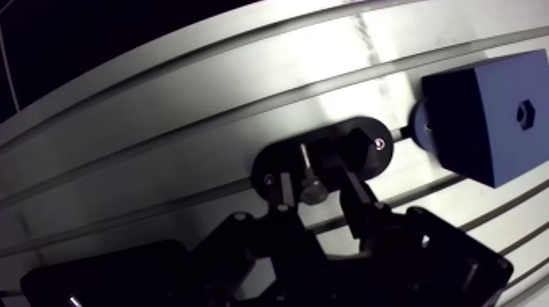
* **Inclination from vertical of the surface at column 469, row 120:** 4°
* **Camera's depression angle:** 82°
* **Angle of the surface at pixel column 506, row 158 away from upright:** 88°
